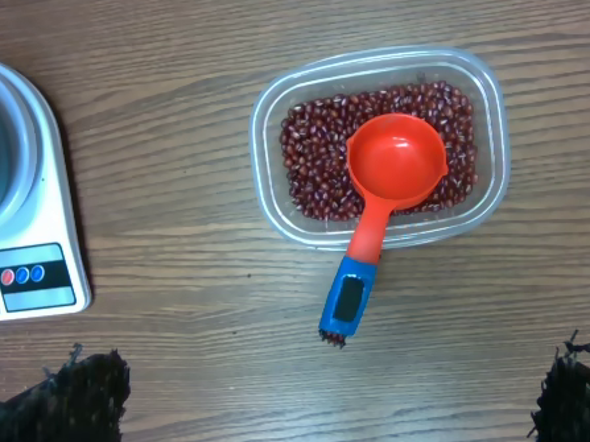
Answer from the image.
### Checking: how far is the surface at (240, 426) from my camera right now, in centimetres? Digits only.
37.5

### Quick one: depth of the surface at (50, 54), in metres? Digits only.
0.387

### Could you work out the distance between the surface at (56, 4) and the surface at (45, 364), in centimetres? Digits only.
31.6

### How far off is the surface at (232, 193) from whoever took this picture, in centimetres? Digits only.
36.1

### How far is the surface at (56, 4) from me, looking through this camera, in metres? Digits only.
0.383

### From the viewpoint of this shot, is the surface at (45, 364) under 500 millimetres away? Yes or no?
Yes.

